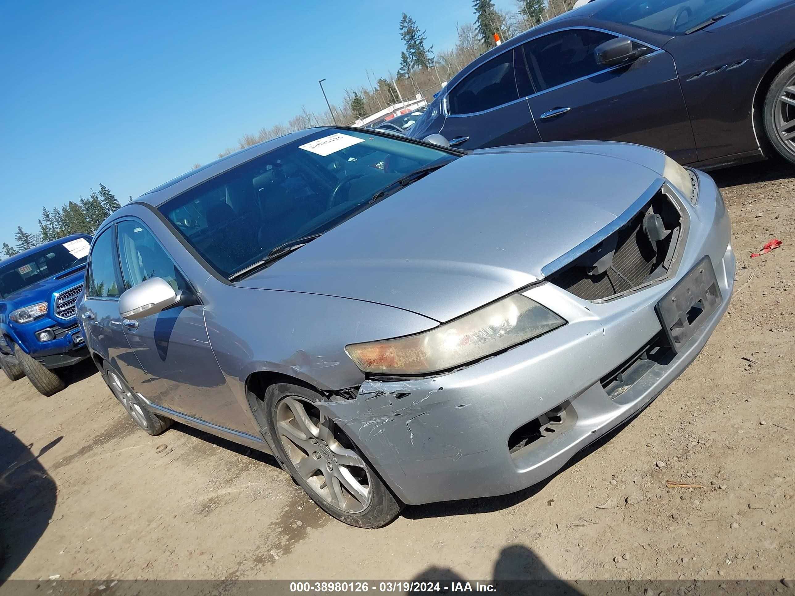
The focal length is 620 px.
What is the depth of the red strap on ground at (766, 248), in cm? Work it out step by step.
Edges: (750, 256), (781, 240)
True size ~ 20.2 cm
Size in pixels = sqrt((781 - 750)**2 + (256 - 240)**2) = 35 px
Depth = focal length * true size / size in pixels = 620 * 20.2 / 35 = 357.8 cm
